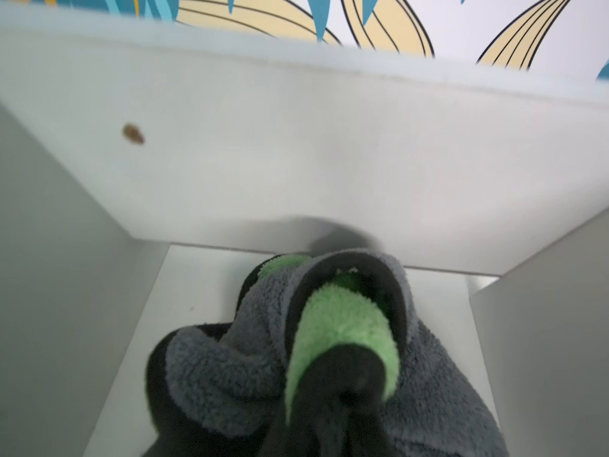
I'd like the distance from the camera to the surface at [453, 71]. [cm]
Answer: 5.4
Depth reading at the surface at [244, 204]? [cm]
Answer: 9.6
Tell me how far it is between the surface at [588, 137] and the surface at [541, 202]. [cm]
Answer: 2.5
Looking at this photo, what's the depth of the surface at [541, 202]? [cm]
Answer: 7.7
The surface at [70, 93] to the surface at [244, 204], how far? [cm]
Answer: 5.1
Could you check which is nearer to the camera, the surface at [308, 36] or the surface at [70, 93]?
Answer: surface at [70, 93]
